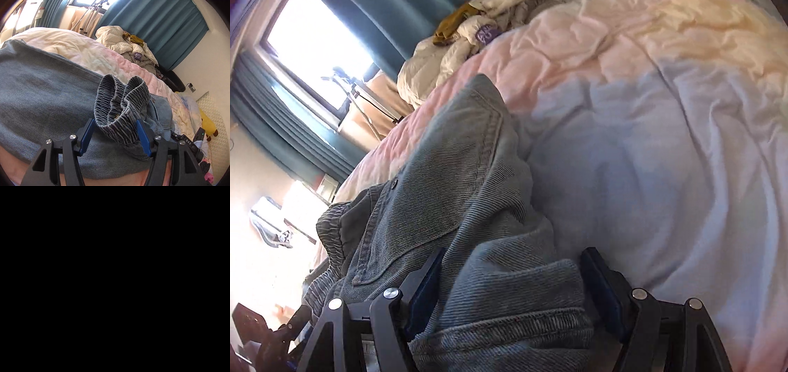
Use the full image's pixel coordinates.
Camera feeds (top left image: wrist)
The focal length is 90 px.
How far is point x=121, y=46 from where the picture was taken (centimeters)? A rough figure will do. 82 cm.
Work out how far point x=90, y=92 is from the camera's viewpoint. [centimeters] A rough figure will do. 19 cm.
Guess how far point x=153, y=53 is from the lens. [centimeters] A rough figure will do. 131 cm.
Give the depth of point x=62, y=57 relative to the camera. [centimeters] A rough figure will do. 18 cm.
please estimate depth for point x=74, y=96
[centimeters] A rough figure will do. 15 cm.
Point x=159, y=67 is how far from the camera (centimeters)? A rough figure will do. 152 cm.
